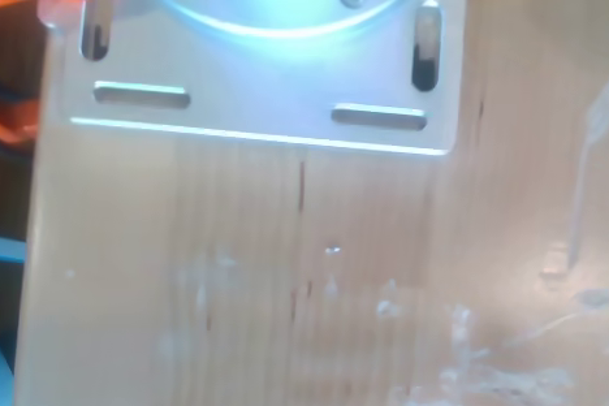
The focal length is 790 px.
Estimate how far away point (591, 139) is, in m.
0.27
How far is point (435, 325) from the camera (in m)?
0.26
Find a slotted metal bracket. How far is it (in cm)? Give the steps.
Position in the image: (255, 98)
Endpoints: (50, 78), (461, 78)
Span in pixels = 461 − 50 = 411 px
Physical span ≈ 13.2 cm
Distance = focal length × physical span ÷ span in pixels = 790 × 13.2 ÷ 411 = 25.4 cm
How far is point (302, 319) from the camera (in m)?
0.26
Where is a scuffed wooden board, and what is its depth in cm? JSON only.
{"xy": [365, 338], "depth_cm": 26.3}
